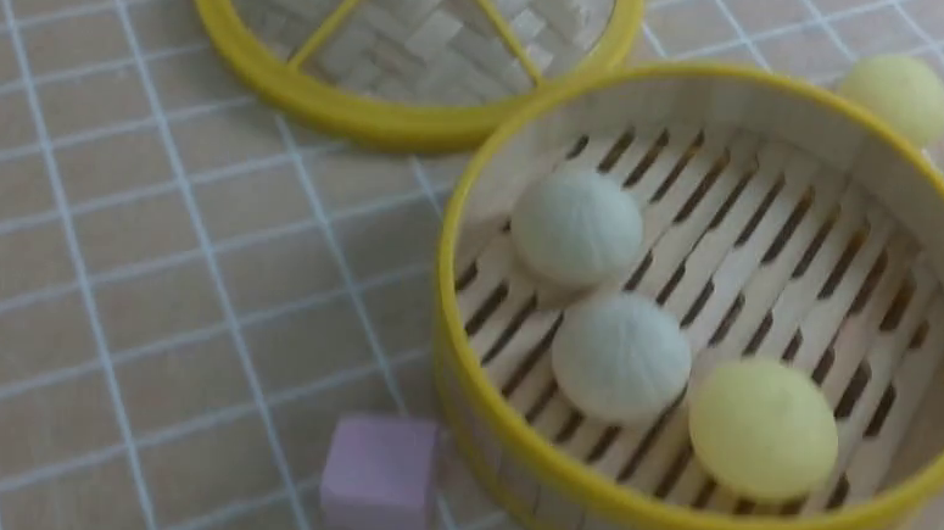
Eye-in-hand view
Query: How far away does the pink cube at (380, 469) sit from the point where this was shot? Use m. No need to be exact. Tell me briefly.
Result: Looking through the camera, the pink cube at (380, 469) is about 0.38 m away.
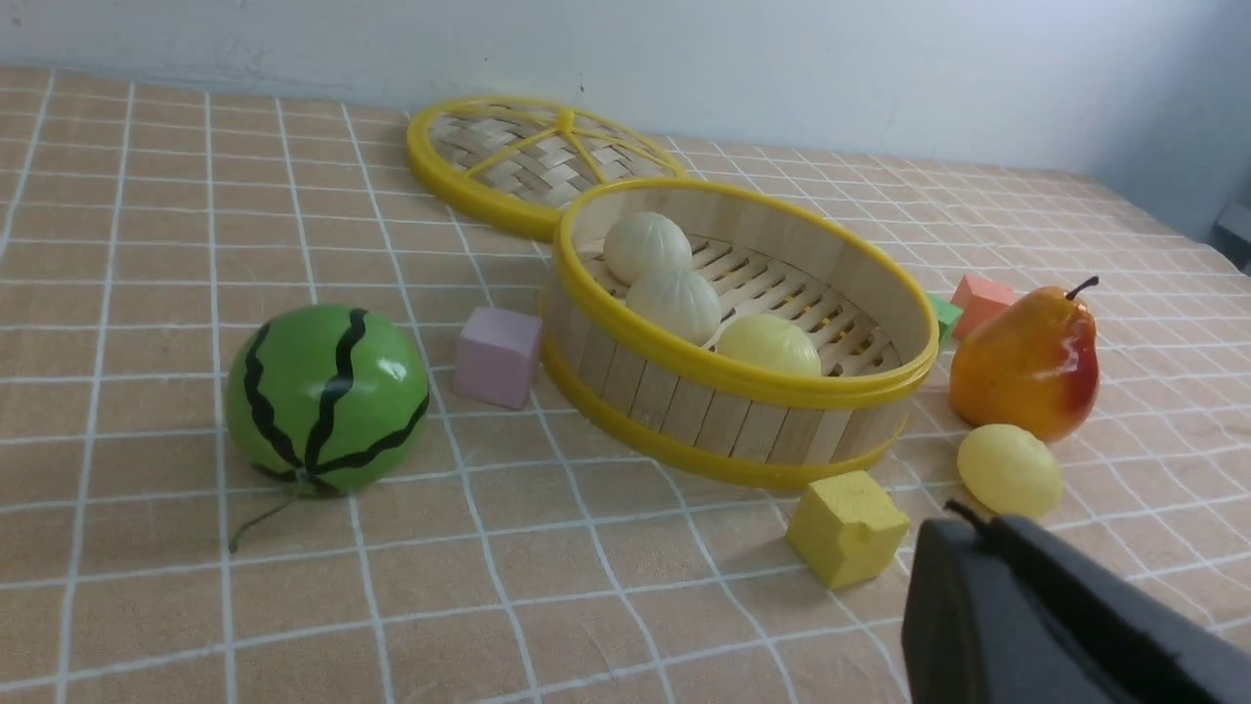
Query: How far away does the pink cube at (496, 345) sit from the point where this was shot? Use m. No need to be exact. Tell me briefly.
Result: Looking through the camera, the pink cube at (496, 345) is about 0.42 m away.
